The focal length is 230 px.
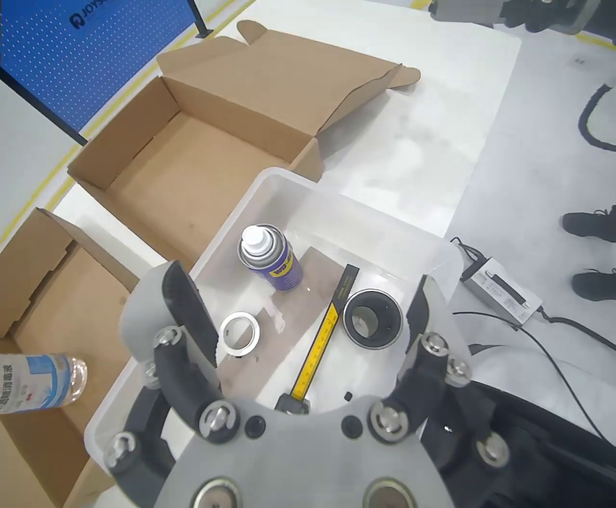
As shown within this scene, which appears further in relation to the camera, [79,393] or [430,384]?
[79,393]

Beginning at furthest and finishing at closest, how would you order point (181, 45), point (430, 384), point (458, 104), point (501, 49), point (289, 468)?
point (181, 45)
point (501, 49)
point (458, 104)
point (430, 384)
point (289, 468)

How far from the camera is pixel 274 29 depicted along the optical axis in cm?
46.6

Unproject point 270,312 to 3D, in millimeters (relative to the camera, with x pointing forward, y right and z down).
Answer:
(279, -39, 59)

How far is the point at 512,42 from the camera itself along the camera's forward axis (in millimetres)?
366

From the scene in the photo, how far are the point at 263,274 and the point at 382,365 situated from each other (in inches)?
6.27

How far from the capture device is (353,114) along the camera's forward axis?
35.8 centimetres

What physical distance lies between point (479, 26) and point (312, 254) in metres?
0.559

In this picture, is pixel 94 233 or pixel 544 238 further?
pixel 544 238

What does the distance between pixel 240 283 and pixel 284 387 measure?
0.417ft

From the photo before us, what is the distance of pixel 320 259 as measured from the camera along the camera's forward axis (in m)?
0.291

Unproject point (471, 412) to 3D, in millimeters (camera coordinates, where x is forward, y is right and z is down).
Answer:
(70, 54, 48)

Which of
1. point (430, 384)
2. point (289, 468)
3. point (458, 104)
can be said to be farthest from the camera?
point (458, 104)

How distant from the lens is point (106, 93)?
5.503 ft

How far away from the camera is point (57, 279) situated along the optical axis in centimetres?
33.9

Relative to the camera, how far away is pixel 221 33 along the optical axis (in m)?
0.485

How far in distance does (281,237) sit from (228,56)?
0.429 m

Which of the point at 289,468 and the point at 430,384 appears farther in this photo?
the point at 430,384

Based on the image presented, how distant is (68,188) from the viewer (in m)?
1.608

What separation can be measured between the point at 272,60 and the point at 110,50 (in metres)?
2.185

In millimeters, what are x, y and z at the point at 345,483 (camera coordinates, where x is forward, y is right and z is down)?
(48, 9, 49)

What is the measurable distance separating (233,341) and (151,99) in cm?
41.8

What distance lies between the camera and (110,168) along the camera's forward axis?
37.2 cm
